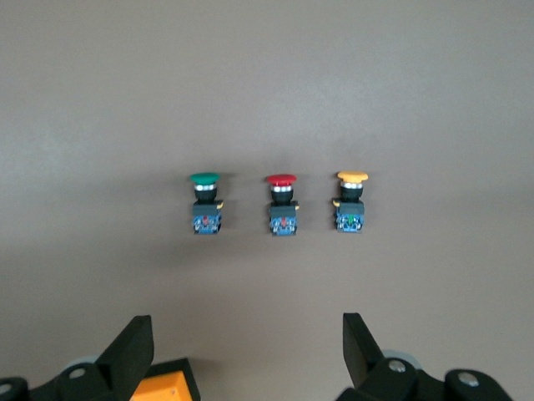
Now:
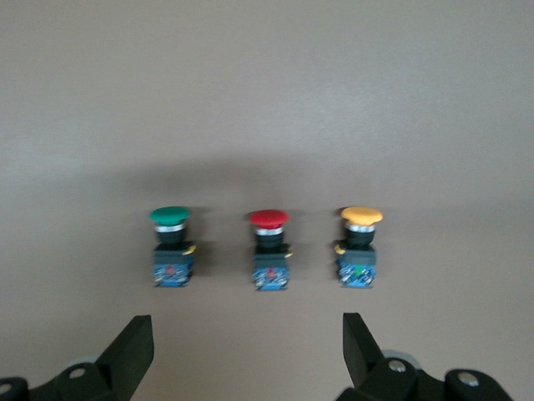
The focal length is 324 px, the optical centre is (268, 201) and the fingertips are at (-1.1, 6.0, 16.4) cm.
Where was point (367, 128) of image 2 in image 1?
[357, 110]
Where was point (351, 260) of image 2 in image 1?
[345, 210]
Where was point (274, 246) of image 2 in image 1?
[286, 200]
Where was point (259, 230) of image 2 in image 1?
[274, 188]
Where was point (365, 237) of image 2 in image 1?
[355, 192]
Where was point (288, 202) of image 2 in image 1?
[295, 168]
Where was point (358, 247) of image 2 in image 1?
[350, 200]
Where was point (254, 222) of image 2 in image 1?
[270, 183]
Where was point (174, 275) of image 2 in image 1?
[209, 224]
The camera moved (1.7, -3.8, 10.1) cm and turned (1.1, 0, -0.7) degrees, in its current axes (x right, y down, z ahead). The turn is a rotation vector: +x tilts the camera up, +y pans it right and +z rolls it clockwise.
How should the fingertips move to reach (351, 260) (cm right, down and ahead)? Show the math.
Match in image 1: (345, 210)
Lens distortion: small
With the camera's turn undone = (345, 210) rotated by (-1.1, 0, 0.7) degrees = (345, 217)
Disparity in y = 217 - 260 = -43 px
Pixels from centre = 217 - 201 = 16 px
Depth = (focal length * move down - pixels from centre * move ahead) / disparity = (324 * (-3.8) - 16 * 10.1) / (-43) = (-1231.2 - 161.6) / (-43) = -1392.8 / (-43) = 32.4 cm
Right of the camera = (x - centre x) * depth / focal length = (351 - 268) * 32.4 / 324 = 8.3 cm
Down from the camera = (y - centre y) * depth / focal length = (260 - 201) * 32.4 / 324 = 5.9 cm
Offset = (right, down, depth) - fingertips = (8.3, 5.9, 32.4) - (-1.1, 6.0, 16.4) = (9.4, -0.1, 16.0) cm
Between the fingers? no
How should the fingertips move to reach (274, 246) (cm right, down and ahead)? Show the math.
Match in image 1: (286, 200)
Lens distortion: small
With the camera's turn undone = (286, 200) rotated by (-1.1, 0, 0.7) degrees = (286, 206)
Disparity in y = 206 - 246 = -40 px
Pixels from centre = 206 - 201 = 5 px
Depth = (focal length * move down - pixels from centre * move ahead) / disparity = (324 * (-3.8) - 5 * 10.1) / (-40) = (-1231.2 - 50.5) / (-40) = -1281.7 / (-40) = 32.0 cm
Right of the camera = (x - centre x) * depth / focal length = (274 - 268) * 32.0 / 324 = 0.6 cm
Down from the camera = (y - centre y) * depth / focal length = (246 - 201) * 32.0 / 324 = 4.4 cm
Offset = (right, down, depth) - fingertips = (0.6, 4.4, 32.0) - (-1.1, 6.0, 16.4) = (1.7, -1.6, 15.6) cm
Between the fingers? no
